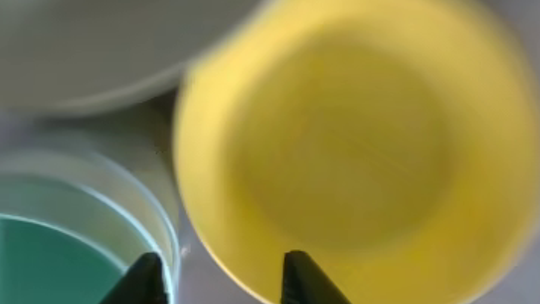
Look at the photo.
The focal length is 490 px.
how far ahead of the gripper tips is the yellow bowl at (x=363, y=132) along its axis
approximately 13.5 cm
Left of the end effector or right of it, where's the yellow bowl?
right
